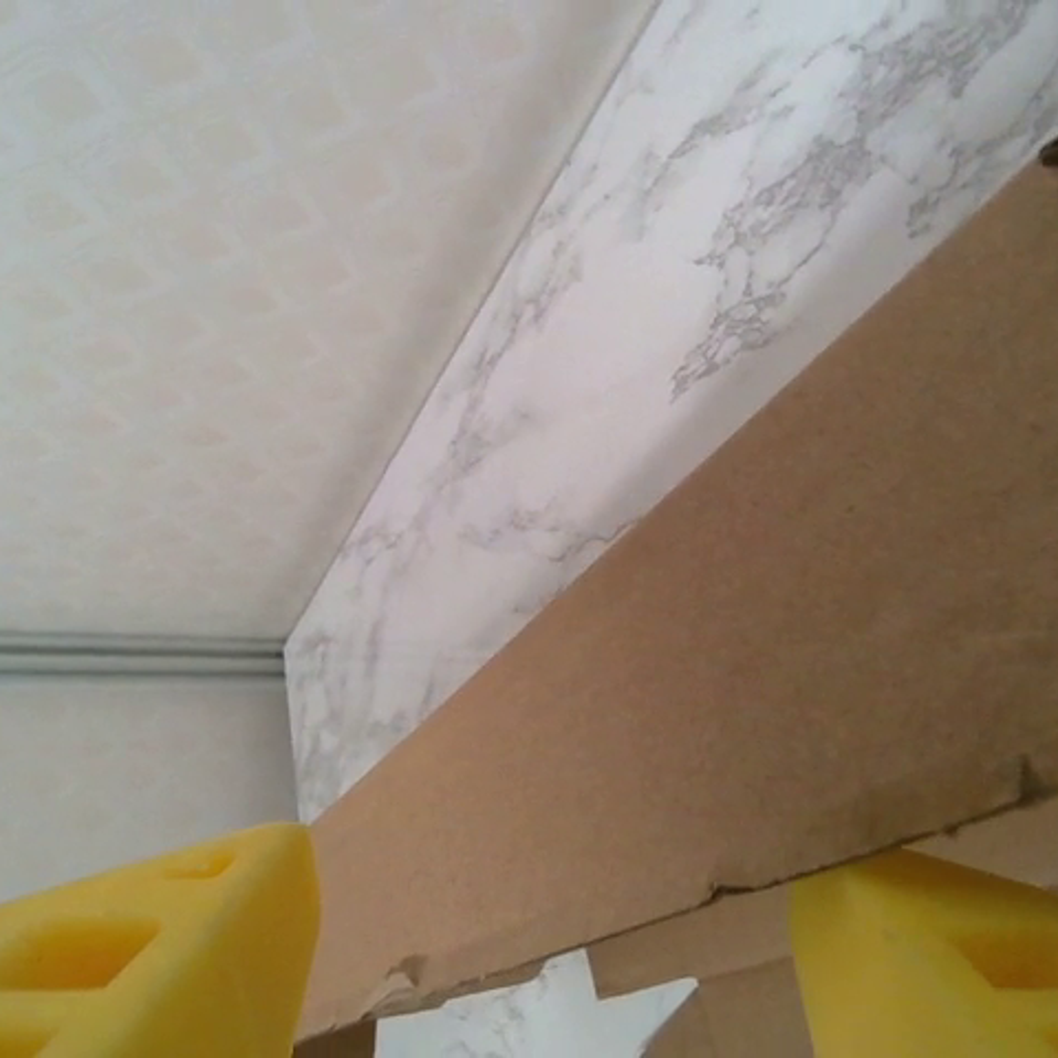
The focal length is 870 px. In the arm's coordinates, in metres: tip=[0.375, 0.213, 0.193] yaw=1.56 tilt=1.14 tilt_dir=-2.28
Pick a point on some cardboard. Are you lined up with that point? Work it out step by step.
Cardboard: at (948, 596)
Going straight down, the gripper lands at: (647, 861)
Error right in the image ≈ 0.038 m
Error up in the image ≈ 0.027 m
Image right, in the arm's axes = (cos(yaw), sin(yaw)) = (cos(1.56), sin(1.56)) = (0.011, 1.000)
Image up, in the arm's axes = (-sin(yaw), cos(yaw)) = (-1.000, 0.011)
Move = error right × image right + error up × image up = 0.038 × (0.011, 1.000) + 0.027 × (-1.000, 0.011) = (-0.027, 0.038) m
Goal = tip + move = (0.375, 0.213) + (-0.027, 0.038) = (0.348, 0.251) m
Distance to move = √((-0.027)² + 0.038²) = 0.047 m
Lined up (within 0.02 m)? 0.047 ≥ 0.02, so no
